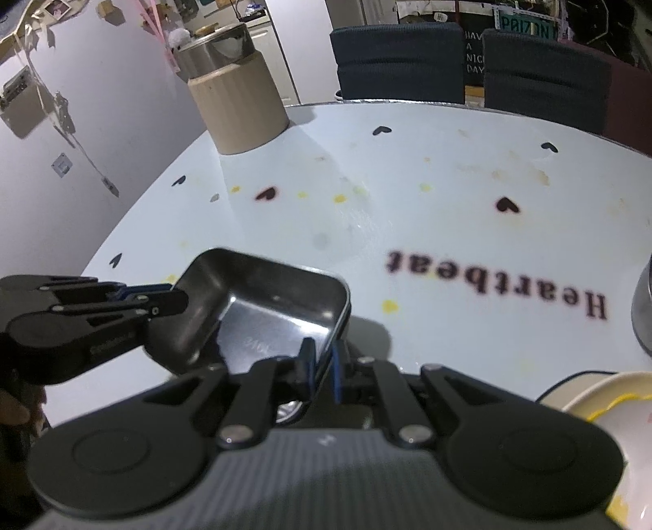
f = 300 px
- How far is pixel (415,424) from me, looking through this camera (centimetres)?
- Roughly 5.8 centimetres
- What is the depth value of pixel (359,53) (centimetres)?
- Roughly 66.3 centimetres
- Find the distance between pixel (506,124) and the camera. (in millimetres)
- Roughly 376 millimetres
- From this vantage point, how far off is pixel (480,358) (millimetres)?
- Roughly 210 millimetres
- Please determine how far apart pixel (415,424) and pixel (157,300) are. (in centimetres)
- Roughly 20.0 centimetres
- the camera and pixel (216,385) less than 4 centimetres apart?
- No
